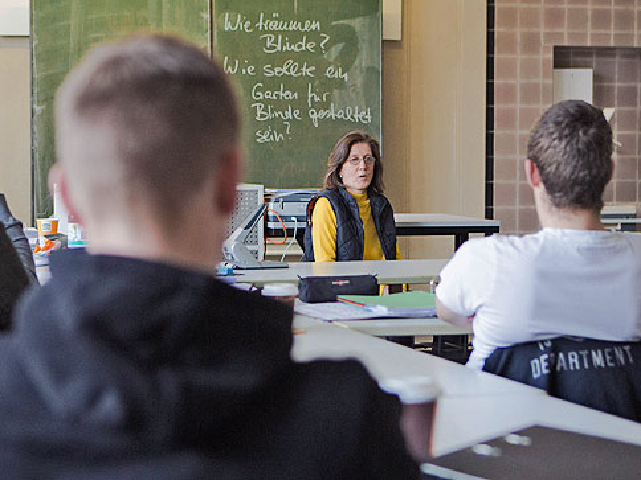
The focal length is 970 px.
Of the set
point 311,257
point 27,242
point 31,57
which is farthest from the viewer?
point 31,57

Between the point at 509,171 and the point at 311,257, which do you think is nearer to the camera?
the point at 311,257

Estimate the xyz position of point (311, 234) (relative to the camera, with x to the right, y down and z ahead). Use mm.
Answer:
(-39, -24, 4410)

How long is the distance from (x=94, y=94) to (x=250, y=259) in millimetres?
2938

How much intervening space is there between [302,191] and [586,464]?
481cm

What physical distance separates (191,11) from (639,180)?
10.9 feet

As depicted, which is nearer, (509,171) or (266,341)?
(266,341)

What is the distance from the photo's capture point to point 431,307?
265cm

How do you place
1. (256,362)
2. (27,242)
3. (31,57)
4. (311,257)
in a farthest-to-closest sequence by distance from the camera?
(31,57) > (311,257) > (27,242) > (256,362)

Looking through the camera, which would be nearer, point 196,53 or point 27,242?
point 196,53

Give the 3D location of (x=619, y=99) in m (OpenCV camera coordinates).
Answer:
(2.09, -0.98, 6.82)

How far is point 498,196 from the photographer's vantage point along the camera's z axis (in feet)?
21.6

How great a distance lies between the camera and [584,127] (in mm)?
1768

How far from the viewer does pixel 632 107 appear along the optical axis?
22.4 feet

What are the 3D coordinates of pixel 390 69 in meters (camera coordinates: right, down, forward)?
(0.45, -1.12, 6.36)

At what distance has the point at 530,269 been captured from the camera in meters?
1.72

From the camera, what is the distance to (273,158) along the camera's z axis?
6168 millimetres

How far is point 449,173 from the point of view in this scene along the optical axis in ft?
21.2

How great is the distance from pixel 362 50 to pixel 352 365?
5.56m

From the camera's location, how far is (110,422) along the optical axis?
670 millimetres

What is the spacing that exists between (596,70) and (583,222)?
5352 mm

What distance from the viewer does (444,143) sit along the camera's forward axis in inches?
254

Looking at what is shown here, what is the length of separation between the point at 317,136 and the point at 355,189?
5.95 feet
